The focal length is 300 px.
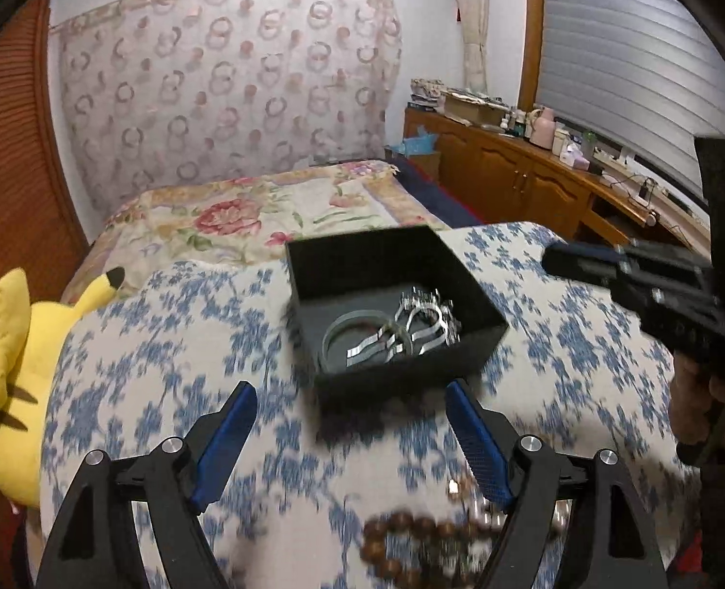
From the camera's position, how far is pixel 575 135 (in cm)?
121.6

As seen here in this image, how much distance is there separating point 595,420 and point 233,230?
3.278ft

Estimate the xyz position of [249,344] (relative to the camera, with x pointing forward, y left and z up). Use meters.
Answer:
(0.225, 0.091, -0.040)

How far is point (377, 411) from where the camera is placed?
0.622 ft

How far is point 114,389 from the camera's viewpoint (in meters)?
0.175

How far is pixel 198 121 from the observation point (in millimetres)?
1440

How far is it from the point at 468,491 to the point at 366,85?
221.0cm

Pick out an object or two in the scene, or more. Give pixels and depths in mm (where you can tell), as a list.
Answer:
- blue-flowered cloth [159, 364]: 200 mm
- yellow plush toy [13, 364]
- brown bead bracelet [401, 549]
- black box [392, 364]: 158 mm
- silver hair comb [421, 325]: 243 mm
- pale green bangle [347, 323]

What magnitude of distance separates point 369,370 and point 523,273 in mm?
255

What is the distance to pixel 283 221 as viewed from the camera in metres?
0.949

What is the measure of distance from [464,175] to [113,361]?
1844mm

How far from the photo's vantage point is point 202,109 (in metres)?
1.403

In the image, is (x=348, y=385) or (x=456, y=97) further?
(x=456, y=97)

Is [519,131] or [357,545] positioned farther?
[519,131]

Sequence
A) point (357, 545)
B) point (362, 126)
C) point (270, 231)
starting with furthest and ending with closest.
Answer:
point (362, 126) → point (270, 231) → point (357, 545)

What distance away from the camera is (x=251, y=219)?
952 millimetres

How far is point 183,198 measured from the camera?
105.9 centimetres

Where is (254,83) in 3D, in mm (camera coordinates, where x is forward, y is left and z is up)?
(1444, 663, 1340)
